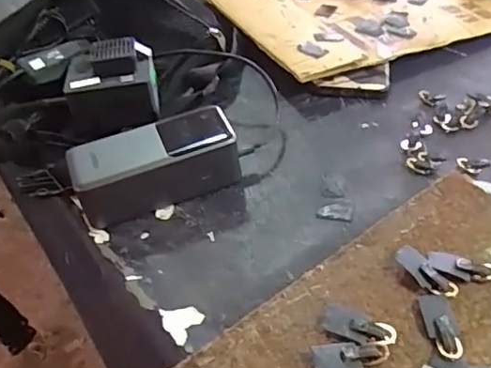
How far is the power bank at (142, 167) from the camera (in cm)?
45.7
